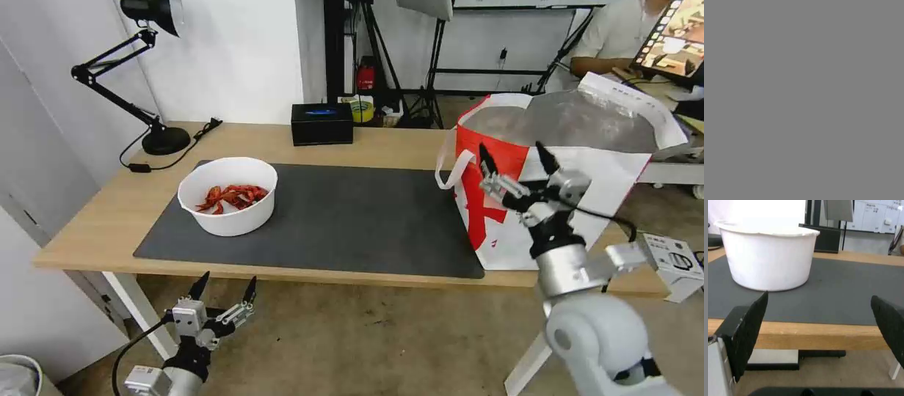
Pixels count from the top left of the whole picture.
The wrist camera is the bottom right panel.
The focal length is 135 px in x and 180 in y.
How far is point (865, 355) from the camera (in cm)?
128.4
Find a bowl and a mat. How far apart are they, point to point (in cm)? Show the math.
Bowl: at (769, 259), depth ≈ 25.4 cm
Mat: at (848, 291), depth ≈ 33.6 cm
Gap across the image ≈ 17.9 cm
Depth gap = 33.6 - 25.4 = 8.2 cm
Total distance = sqrt(gap across the image^2 + depth gap^2) = sqrt(17.9^2 + 8.2^2) = 19.7 cm
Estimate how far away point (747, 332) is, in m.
0.095
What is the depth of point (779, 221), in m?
0.766
